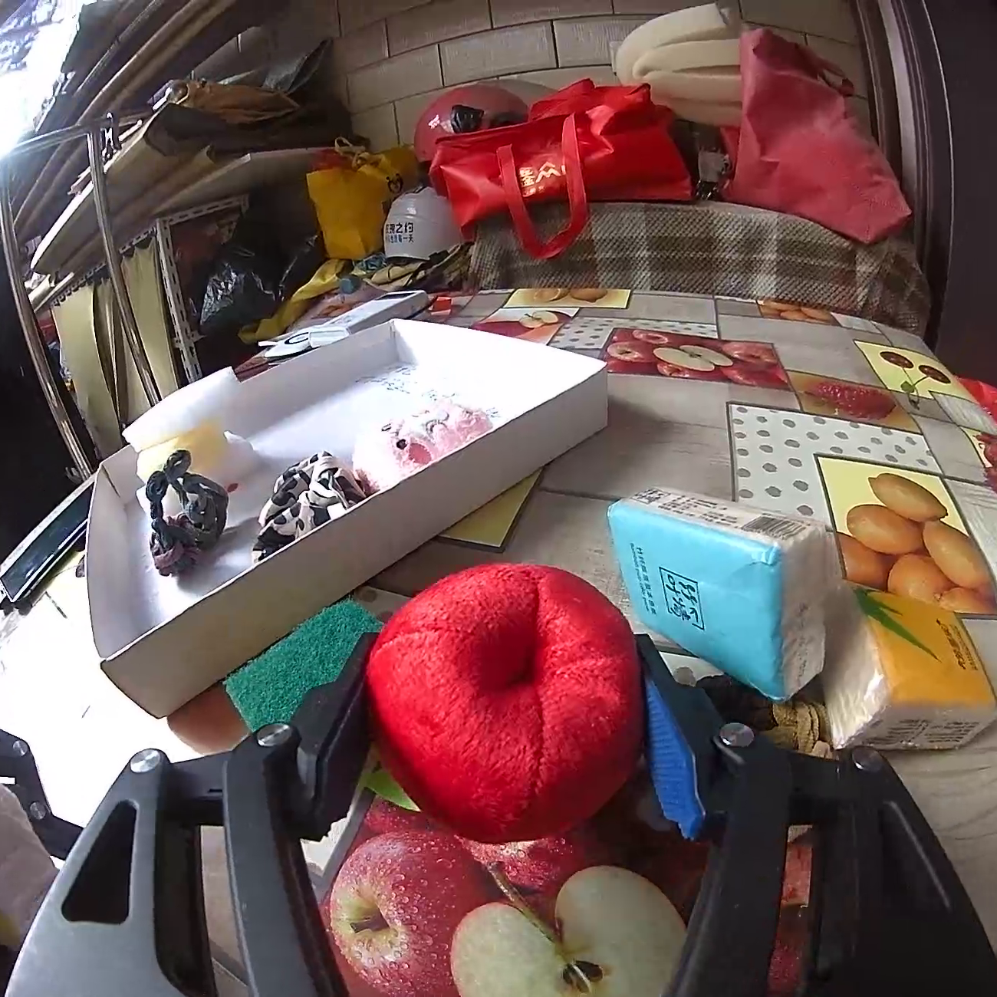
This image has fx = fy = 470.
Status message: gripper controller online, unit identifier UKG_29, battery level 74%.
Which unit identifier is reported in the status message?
The reported unit identifier is UKG_29.
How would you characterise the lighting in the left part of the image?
Bright light enters from the left and overexposes parts of that side.
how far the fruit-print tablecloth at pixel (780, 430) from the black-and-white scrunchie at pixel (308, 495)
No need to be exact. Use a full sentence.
The actual distance between the fruit-print tablecloth at pixel (780, 430) and the black-and-white scrunchie at pixel (308, 495) is close to 0.28m.
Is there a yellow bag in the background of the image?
Yes, there is.
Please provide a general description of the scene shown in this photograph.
A black gripper holds a soft red object above a table covered with a fruit-patterned cloth. A shallow white box containing several small items, two wrapped packs and a green scouring pad lie nearby. Bags, helmets and stacked boards are visible in the cluttered background.
